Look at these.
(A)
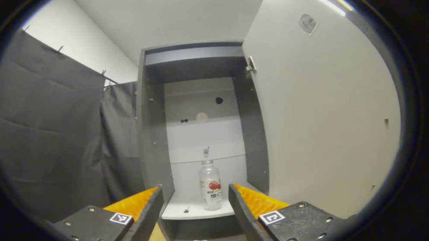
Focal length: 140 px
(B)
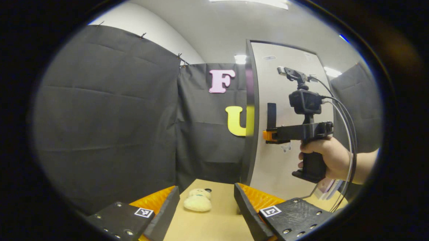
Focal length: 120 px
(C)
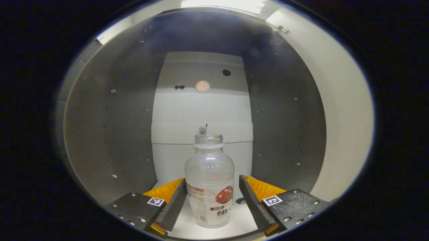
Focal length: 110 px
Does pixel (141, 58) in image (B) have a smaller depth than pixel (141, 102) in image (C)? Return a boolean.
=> false
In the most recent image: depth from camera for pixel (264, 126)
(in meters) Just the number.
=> 0.294
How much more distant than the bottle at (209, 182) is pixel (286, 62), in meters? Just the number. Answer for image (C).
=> 0.075
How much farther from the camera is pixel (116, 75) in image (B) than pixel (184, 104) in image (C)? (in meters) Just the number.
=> 0.215
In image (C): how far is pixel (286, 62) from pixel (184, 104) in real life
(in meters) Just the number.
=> 0.328
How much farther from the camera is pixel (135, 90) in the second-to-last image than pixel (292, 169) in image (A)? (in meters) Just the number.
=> 0.468
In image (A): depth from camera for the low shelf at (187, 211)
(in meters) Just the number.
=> 0.353
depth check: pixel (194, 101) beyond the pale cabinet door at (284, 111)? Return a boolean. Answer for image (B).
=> true
